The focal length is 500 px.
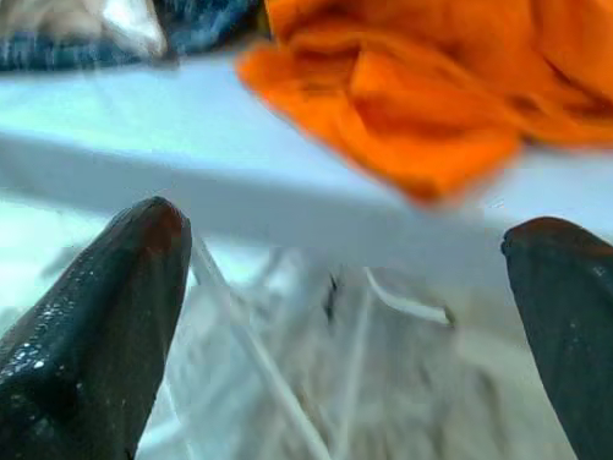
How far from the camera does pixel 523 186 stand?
19.7 centimetres

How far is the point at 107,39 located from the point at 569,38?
239 mm

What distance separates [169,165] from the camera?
0.201m

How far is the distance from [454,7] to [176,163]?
0.487ft

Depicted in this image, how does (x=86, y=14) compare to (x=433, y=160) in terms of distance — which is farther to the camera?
(x=86, y=14)

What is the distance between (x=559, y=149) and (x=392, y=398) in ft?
2.624

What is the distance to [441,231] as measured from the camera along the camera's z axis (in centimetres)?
18.0

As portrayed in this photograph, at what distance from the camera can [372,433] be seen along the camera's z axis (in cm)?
88.2

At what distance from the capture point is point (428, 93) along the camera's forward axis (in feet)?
0.703

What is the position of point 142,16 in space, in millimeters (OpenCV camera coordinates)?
(-92, -120, 275)

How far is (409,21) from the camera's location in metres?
0.237

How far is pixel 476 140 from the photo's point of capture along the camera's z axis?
209 mm

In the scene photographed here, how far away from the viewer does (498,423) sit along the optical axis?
0.903 m

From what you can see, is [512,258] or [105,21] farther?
[105,21]

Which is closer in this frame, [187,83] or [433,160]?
[433,160]

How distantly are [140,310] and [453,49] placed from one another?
216 millimetres

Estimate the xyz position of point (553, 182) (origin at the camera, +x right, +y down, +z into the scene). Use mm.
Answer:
(100, -19, 199)

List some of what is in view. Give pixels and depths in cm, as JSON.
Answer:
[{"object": "orange garment", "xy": [456, 70], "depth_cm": 23.3}]
